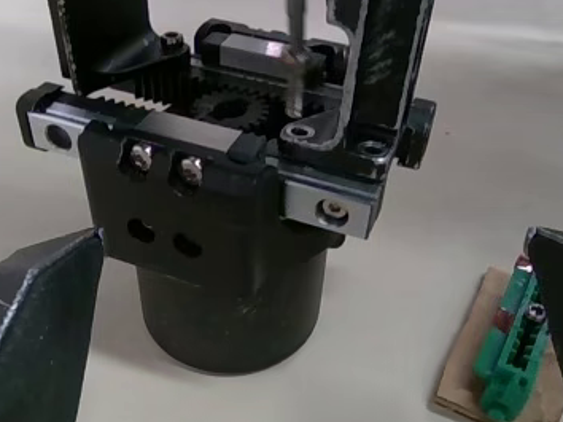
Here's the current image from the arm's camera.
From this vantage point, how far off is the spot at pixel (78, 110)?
approximately 12.6 cm
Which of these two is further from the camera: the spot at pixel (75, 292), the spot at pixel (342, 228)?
the spot at pixel (342, 228)
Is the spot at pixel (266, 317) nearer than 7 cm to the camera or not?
no
